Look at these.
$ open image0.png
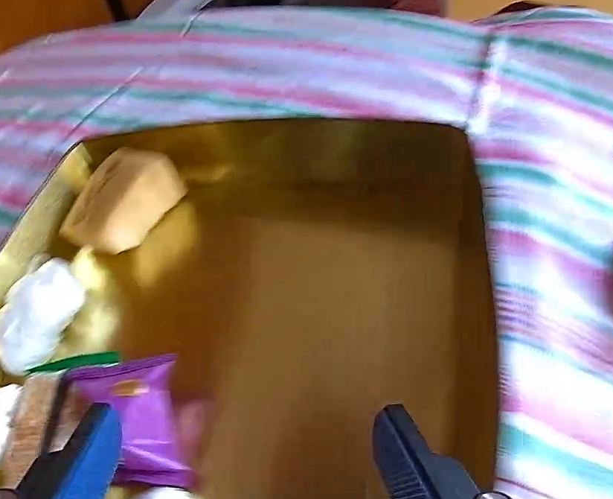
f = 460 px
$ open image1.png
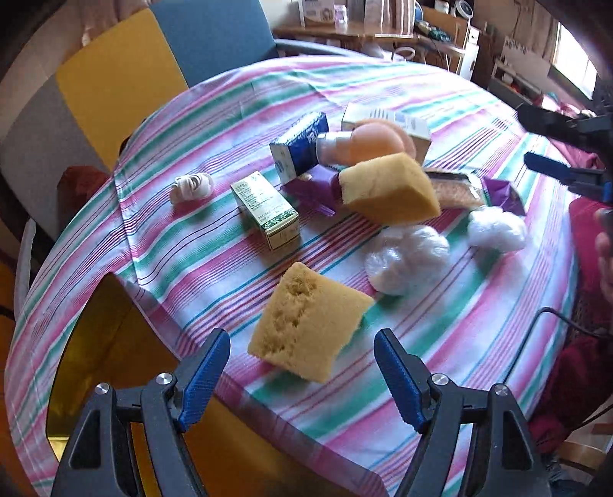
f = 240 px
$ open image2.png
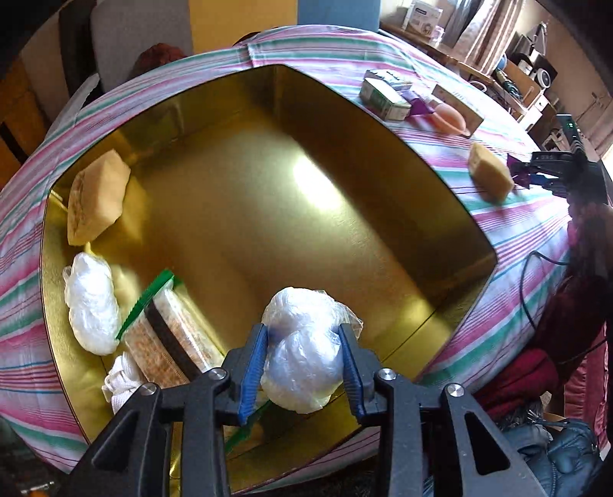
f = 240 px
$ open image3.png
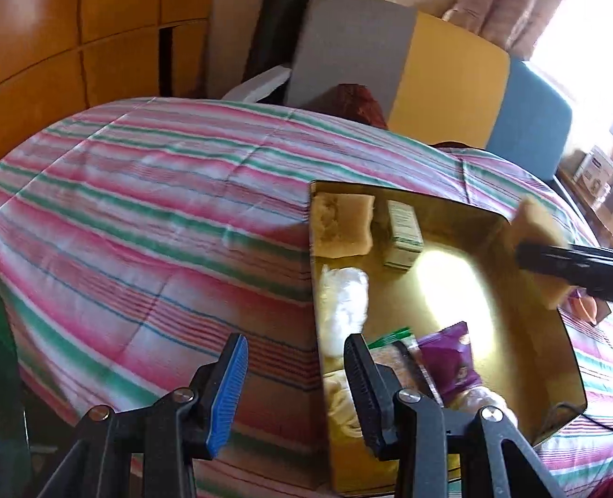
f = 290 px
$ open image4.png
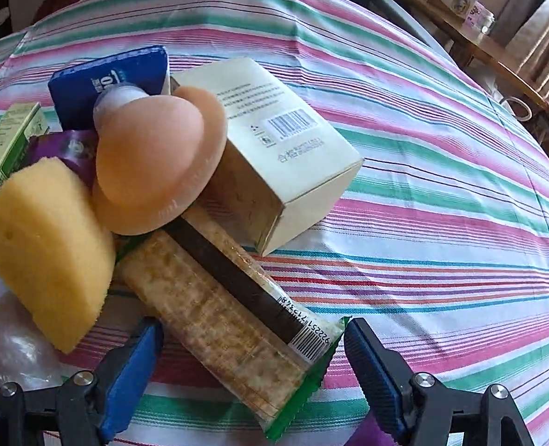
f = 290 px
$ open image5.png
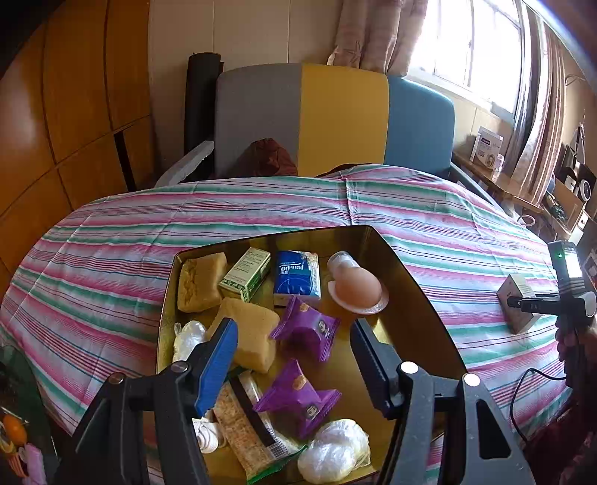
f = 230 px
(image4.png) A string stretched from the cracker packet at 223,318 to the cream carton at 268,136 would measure eight centimetres.
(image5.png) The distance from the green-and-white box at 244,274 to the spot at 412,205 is forty-one centimetres.
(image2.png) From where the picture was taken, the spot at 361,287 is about sixteen centimetres away.
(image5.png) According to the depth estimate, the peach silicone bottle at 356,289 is twenty-five centimetres from the camera.
